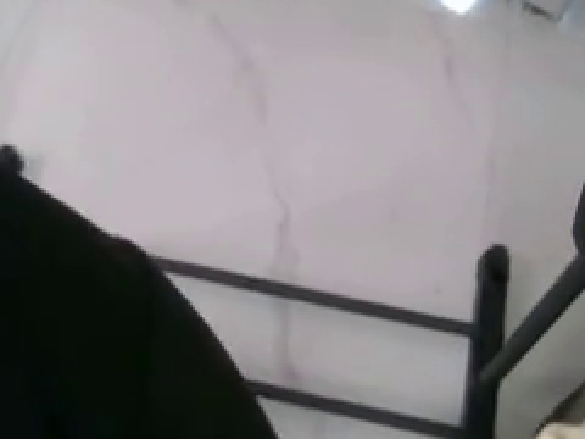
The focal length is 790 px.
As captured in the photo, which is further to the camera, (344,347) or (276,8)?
(276,8)

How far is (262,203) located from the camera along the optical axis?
116.9 centimetres

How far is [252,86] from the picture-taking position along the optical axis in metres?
1.274

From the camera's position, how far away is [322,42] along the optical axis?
1.329 m

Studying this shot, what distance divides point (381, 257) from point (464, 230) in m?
0.133

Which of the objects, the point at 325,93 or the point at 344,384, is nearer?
the point at 344,384

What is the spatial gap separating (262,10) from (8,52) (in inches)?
17.02

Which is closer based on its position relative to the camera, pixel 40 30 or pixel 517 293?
pixel 517 293

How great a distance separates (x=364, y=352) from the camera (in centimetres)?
107.0

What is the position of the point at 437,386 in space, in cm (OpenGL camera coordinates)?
(18.6, -21.6, -105.6)

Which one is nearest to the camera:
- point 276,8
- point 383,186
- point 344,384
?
point 344,384

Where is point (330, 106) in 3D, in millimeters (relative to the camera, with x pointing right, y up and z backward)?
(58, 181, -1266)

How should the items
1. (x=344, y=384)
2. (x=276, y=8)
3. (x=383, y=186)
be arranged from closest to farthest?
(x=344, y=384) < (x=383, y=186) < (x=276, y=8)

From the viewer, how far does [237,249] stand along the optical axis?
1.129 meters

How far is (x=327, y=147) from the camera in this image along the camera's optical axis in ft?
4.029

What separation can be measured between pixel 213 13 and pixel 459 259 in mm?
586

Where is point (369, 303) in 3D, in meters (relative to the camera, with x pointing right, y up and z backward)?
(0.103, -0.114, -1.103)

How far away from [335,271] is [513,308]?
0.809 feet

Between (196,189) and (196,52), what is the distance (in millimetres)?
265

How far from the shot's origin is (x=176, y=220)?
3.750 feet

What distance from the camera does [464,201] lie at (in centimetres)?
119.9

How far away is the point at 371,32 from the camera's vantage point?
4.425 feet

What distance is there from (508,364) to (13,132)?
78.7 cm
